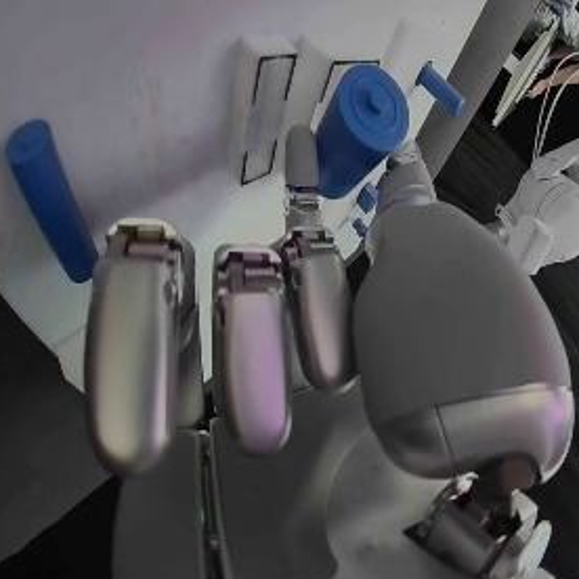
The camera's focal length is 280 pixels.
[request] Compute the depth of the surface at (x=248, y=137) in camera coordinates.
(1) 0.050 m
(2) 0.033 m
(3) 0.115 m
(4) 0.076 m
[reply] 3
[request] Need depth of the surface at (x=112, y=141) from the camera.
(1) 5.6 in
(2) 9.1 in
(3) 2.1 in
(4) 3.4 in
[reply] 4
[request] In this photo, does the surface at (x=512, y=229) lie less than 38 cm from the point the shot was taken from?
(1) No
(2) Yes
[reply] 2
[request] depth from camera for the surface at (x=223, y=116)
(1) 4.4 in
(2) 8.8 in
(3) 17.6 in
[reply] 1
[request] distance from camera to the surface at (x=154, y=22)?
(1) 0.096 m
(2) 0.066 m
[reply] 2
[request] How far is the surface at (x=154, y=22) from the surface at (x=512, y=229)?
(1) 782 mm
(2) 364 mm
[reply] 2
